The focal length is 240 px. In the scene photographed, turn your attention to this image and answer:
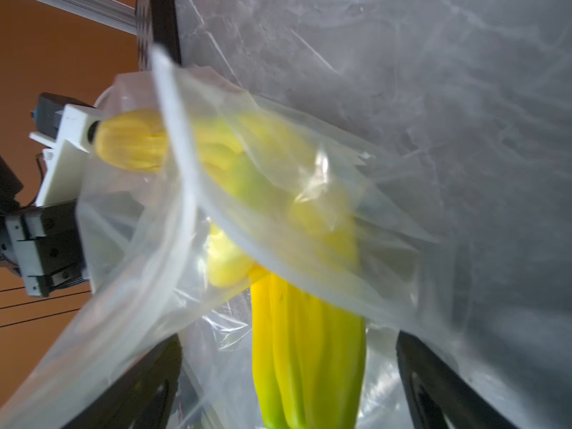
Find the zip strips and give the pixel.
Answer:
(183, 193)

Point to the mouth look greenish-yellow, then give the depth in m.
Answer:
[307,353], 0.100 m

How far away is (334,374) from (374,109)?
0.395ft

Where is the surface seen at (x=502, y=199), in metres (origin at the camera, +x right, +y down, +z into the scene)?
(0.082, -0.005, 0.089)

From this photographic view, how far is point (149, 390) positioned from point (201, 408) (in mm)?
403

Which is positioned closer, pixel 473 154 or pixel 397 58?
pixel 473 154

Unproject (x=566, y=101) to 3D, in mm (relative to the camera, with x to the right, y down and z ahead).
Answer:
(91, -34, 75)

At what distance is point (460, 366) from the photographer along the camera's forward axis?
0.10 m

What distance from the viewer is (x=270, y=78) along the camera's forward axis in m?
0.20

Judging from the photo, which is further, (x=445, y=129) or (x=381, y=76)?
(x=381, y=76)

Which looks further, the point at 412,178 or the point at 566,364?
the point at 412,178

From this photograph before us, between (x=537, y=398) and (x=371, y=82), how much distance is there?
0.14 metres

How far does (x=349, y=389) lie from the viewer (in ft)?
0.32

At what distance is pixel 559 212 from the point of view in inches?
3.06

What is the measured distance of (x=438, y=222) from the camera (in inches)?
4.18

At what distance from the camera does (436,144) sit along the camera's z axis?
10.5 centimetres

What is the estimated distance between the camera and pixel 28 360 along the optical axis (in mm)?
567

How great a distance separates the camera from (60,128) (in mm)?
197

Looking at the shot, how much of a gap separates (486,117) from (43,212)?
11.13 inches
